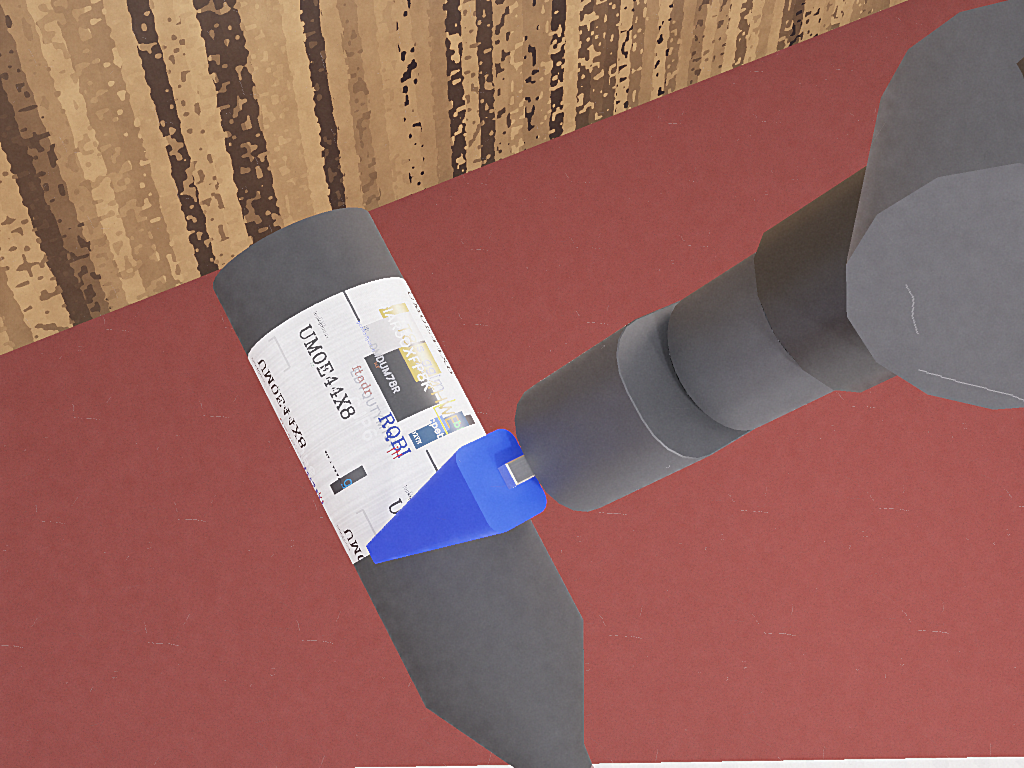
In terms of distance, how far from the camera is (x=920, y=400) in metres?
2.059

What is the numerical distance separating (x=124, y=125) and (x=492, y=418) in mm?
856

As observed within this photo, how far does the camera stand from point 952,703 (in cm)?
163.3

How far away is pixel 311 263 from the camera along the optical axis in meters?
0.524

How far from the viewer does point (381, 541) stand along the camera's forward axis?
19.35 inches

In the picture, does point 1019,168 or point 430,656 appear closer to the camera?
point 1019,168

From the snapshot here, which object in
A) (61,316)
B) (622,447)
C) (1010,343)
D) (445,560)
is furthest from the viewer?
(61,316)

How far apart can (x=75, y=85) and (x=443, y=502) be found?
5.767ft

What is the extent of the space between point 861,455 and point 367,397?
1.609m

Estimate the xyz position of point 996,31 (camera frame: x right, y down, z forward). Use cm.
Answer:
(13.6, -9.9, 31.2)

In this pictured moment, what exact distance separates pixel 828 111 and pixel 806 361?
258.1cm

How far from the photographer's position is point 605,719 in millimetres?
1620

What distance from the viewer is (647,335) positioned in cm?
38.9

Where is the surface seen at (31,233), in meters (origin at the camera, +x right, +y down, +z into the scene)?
(-0.884, -0.277, 2.045)

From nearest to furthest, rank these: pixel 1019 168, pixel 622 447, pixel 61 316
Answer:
pixel 1019 168 < pixel 622 447 < pixel 61 316

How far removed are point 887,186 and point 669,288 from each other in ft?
6.603

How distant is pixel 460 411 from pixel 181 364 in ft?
5.630

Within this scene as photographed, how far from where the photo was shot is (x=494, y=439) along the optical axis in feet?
1.378

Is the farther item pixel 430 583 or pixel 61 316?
pixel 61 316

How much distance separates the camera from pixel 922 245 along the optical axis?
28.6cm

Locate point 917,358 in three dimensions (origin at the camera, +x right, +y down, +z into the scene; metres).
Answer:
(0.114, -0.007, 0.311)

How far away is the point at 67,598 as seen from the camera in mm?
1772

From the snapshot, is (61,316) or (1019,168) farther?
(61,316)
